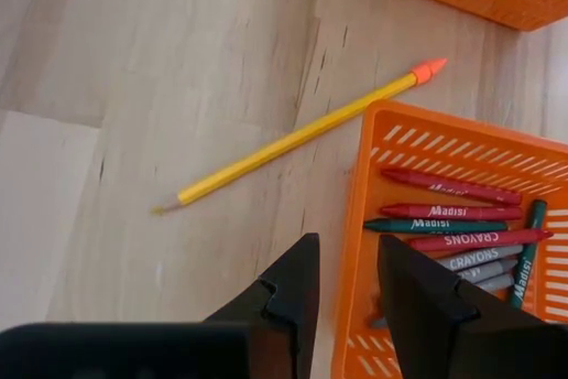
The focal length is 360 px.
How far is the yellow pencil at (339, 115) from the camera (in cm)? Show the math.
Physical size ≈ 18.5 cm
Edge pixels: (152, 212), (446, 60)
Size in the image = √((446 - 152)² + (212 - 60)²) = 331 px
Distance = focal length × physical size / size in the image = 360 × 18.5 / 331 = 20.1 cm
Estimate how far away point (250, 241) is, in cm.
18.1
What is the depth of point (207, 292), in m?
0.173
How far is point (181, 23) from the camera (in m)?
0.190
